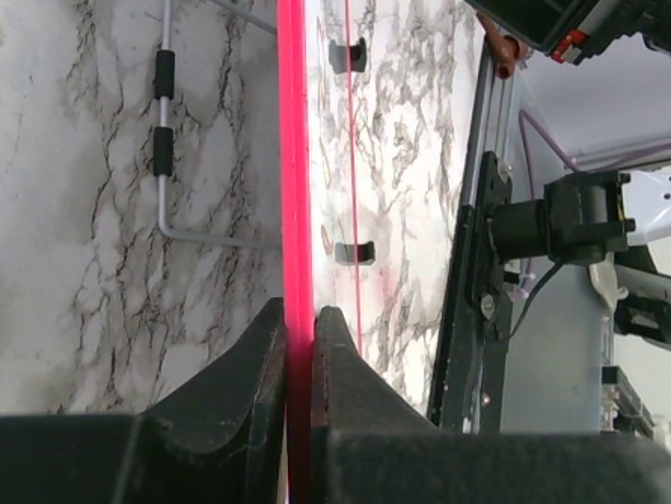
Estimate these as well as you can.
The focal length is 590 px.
- Tell me how far it is between pixel (198,171) and pixel (629,142). Report lengths in metres.
= 0.798
- Pixel (56,326) is how far from the camera (metres)?
= 0.264
- the depth at pixel (629,142) (metres)?
= 0.920
- Report the depth value at pixel (136,74). Report lengths in metres.
= 0.316
- Between pixel (136,74) and pixel (131,89), what's the distance (metres)?
= 0.010
- Compare the depth of pixel (294,349) and pixel (198,171). Which is farther?
= pixel (198,171)
